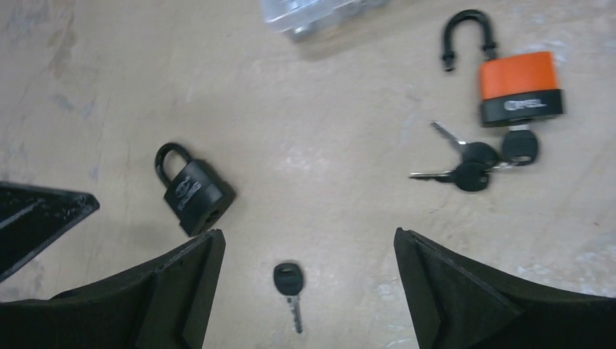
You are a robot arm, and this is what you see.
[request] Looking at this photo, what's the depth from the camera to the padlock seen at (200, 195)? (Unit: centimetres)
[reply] 27.1 centimetres, roughly.
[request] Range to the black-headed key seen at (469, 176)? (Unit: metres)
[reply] The camera is 0.221 metres from the black-headed key seen at (469, 176).
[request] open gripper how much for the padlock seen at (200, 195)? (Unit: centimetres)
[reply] It measures about 5.2 centimetres.
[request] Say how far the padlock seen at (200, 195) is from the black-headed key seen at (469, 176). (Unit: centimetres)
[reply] About 21.4 centimetres apart.
